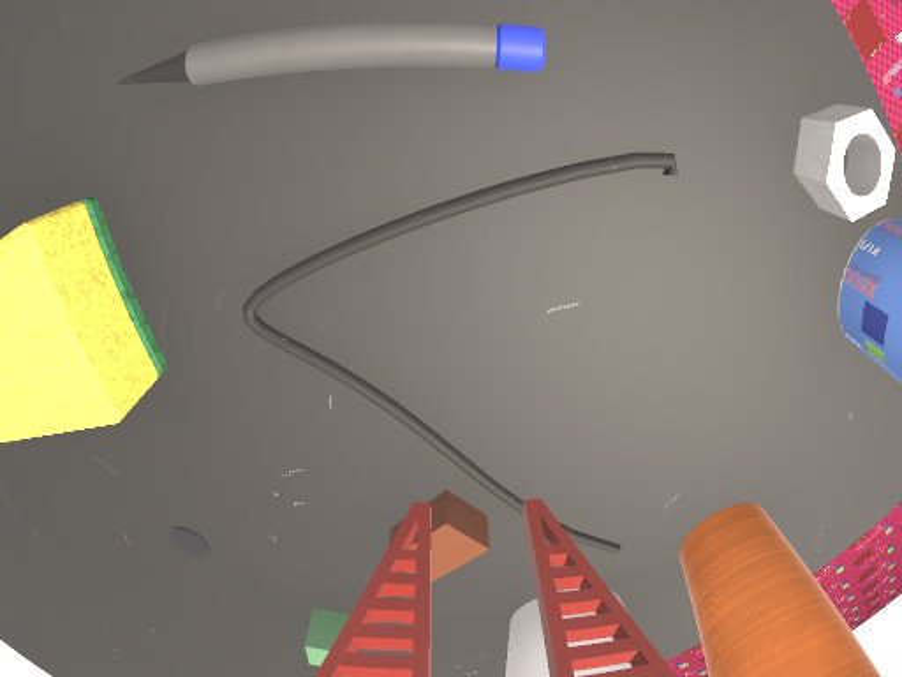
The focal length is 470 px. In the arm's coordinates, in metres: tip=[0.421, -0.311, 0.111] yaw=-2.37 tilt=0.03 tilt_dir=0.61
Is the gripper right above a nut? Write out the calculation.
Nut: at (862, 161)
Spot straight below the gripper: (473, 430)
Error right in the picture ≈ 0.127 m
Error up in the picture ≈ 0.106 m
Picture right, in the arm's axes = (cos(yaw), sin(yaw)) = (cos(-2.37), sin(-2.37)) = (-0.717, -0.697)
Picture up, in the arm's axes = (-sin(yaw), cos(yaw)) = (0.697, -0.717)
Move = error right * picture right + error up * picture up = 0.127 * (-0.717, -0.697) + 0.106 * (0.697, -0.717) = (-0.017, -0.165) m
New position = tip + move = (0.421, -0.311) + (-0.017, -0.165) = (0.404, -0.476) m
Distance to move = sqrt((-0.017)^2 + (-0.165)^2) = 0.166 m
Lined up (within 0.02 m)? 0.166 >= 0.02, so no
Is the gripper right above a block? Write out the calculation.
Block: at (453, 533)
Spot straight below the gripper: (473, 430)
Error right in the picture ≈ -0.007 m
Error up in the picture ≈ -0.034 m
Picture right, in the arm's axes = (cos(yaw), sin(yaw)) = (cos(-2.37), sin(-2.37)) = (-0.717, -0.697)
Picture up, in the arm's axes = (-sin(yaw), cos(yaw)) = (0.697, -0.717)
Move = error right * picture right + error up * picture up = -0.007 * (-0.717, -0.697) + (-0.034) * (0.697, -0.717) = (-0.019, 0.029) m
New position = tip + move = (0.421, -0.311) + (-0.019, 0.029) = (0.402, -0.282) m
Distance to move = sqrt((-0.019)^2 + 0.029^2) = 0.035 m
Lined up (within 0.02 m)? 0.035 >= 0.02, so no
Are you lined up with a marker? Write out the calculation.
Marker: at (353, 50)
Spot straight below the gripper: (473, 430)
Error right in the picture ≈ -0.031 m
Error up in the picture ≈ 0.118 m
Picture right, in the arm's axes = (cos(yaw), sin(yaw)) = (cos(-2.37), sin(-2.37)) = (-0.717, -0.697)
Picture up, in the arm's axes = (-sin(yaw), cos(yaw)) = (0.697, -0.717)
Move = error right * picture right + error up * picture up = -0.031 * (-0.717, -0.697) + 0.118 * (0.697, -0.717) = (0.104, -0.063) m
New position = tip + move = (0.421, -0.311) + (0.104, -0.063) = (0.525, -0.374) m
Distance to move = sqrt(0.104^2 + (-0.063)^2) = 0.122 m
Lined up (within 0.02 m)? 0.122 >= 0.02, so no
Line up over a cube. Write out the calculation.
Cube: at (323, 633)
Spot straight below the gripper: (473, 430)
Error right in the picture ≈ -0.074 m
Error up in the picture ≈ -0.130 m
Picture right, in the arm's axes = (cos(yaw), sin(yaw)) = (cos(-2.37), sin(-2.37)) = (-0.717, -0.697)
Picture up, in the arm's axes = (-sin(yaw), cos(yaw)) = (0.697, -0.717)
Move = error right * picture right + error up * picture up = -0.074 * (-0.717, -0.697) + (-0.130) * (0.697, -0.717) = (-0.038, 0.145) m
New position = tip + move = (0.421, -0.311) + (-0.038, 0.145) = (0.383, -0.166) m
Distance to move = sqrt((-0.038)^2 + 0.145^2) = 0.150 m
Lined up to begin with (within 0.02 m)? 0.150 >= 0.02, so no
